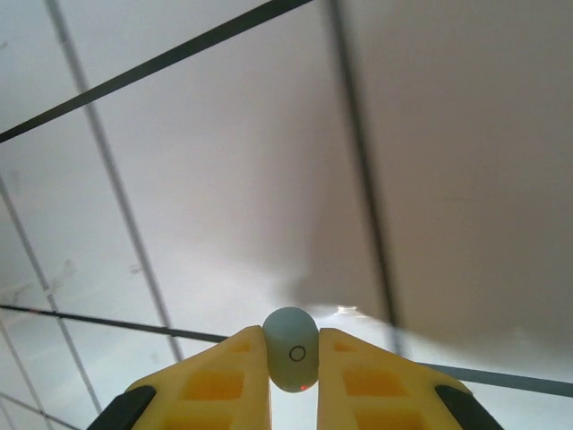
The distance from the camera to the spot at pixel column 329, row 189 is 9.4 cm.
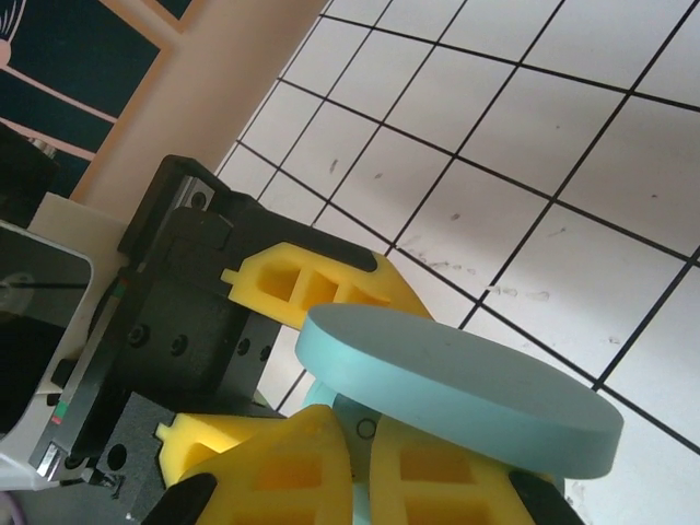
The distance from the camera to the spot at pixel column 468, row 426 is 6.4 cm.
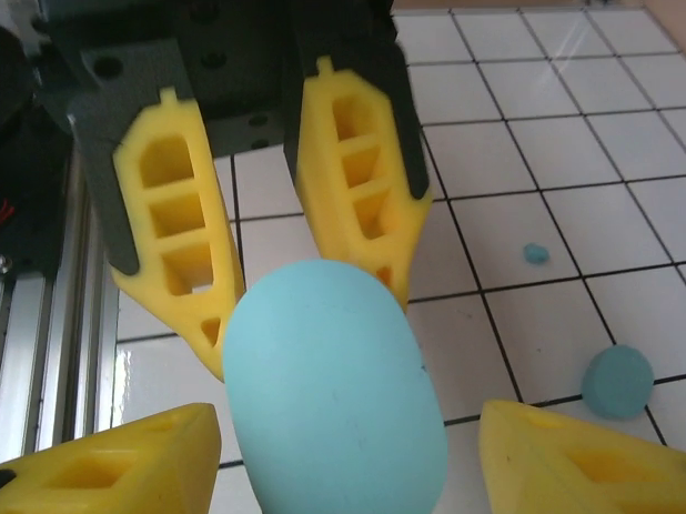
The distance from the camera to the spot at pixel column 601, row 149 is 48.4 cm.
